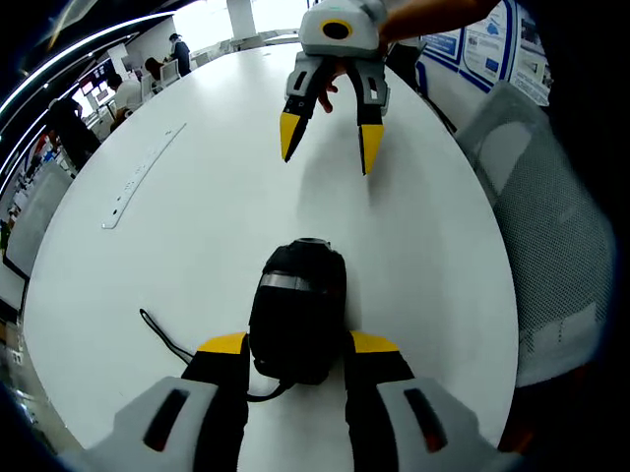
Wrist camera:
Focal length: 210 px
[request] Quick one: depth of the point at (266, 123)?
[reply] 31.7 centimetres
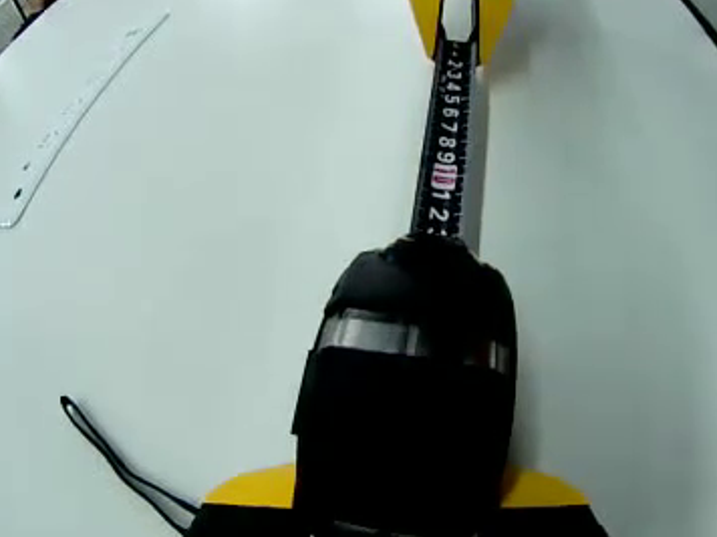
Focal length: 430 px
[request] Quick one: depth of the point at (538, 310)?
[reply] 16.3 centimetres
